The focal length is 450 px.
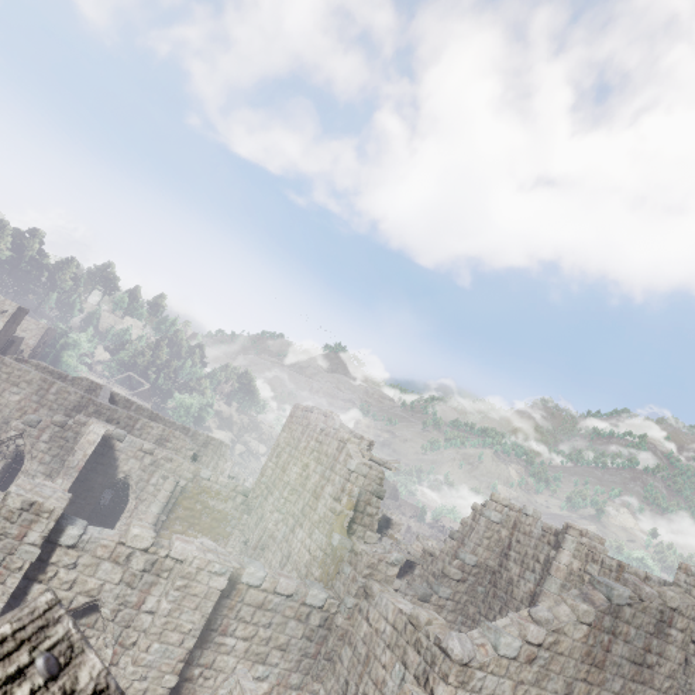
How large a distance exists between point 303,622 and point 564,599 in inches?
310

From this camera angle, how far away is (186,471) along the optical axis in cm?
2618

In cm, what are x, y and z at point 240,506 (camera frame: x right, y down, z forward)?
(-637, 981, 2726)

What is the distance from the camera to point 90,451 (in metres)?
22.4

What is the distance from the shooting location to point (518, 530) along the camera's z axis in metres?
21.8

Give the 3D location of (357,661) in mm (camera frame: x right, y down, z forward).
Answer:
(324, 9358, 12978)

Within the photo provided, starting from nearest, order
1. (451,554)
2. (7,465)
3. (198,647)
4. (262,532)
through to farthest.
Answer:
1. (198,647)
2. (262,532)
3. (451,554)
4. (7,465)

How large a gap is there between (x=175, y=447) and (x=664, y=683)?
26.9 metres

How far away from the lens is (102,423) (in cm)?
2489

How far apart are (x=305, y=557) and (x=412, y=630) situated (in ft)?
26.1

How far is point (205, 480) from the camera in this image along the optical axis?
26545 millimetres

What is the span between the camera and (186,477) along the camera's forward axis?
2617 centimetres

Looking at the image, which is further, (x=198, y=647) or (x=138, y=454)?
(x=138, y=454)

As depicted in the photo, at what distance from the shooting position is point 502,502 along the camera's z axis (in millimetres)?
22380

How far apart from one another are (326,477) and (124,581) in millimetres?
10272

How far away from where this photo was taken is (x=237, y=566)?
43.5 ft

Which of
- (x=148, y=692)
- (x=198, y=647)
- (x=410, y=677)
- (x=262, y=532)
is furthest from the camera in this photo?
(x=262, y=532)

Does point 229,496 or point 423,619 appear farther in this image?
point 229,496

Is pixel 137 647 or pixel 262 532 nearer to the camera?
pixel 137 647

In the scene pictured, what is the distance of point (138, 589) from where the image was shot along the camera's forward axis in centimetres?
1225

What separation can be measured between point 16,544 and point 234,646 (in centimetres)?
648

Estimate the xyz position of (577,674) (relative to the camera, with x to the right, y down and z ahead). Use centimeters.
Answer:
(637, 911, 1182)

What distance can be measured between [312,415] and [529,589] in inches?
567
